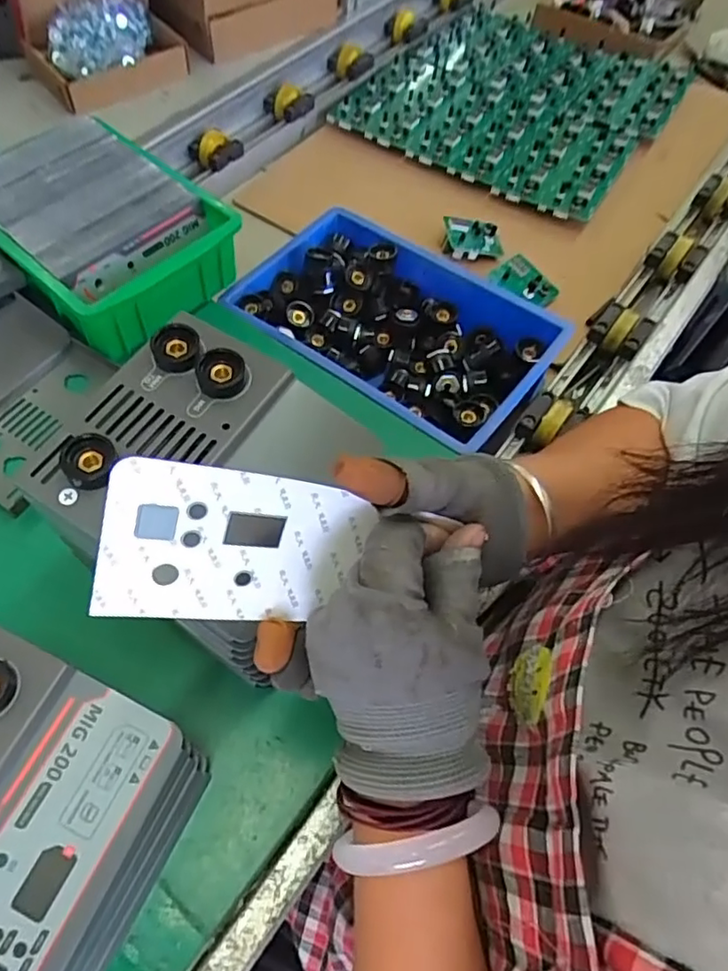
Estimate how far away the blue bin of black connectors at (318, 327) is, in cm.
62.2
